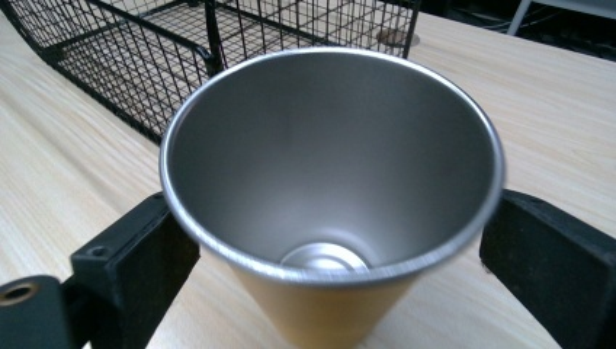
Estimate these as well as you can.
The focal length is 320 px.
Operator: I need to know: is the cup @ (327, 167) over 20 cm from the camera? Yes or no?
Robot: no
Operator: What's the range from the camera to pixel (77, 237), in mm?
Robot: 191 mm
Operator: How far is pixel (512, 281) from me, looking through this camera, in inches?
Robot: 3.1 in
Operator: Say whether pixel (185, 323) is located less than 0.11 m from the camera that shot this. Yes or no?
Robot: no
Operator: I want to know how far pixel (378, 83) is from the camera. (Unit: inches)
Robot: 3.8 in
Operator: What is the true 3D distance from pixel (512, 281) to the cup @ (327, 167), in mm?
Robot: 69 mm
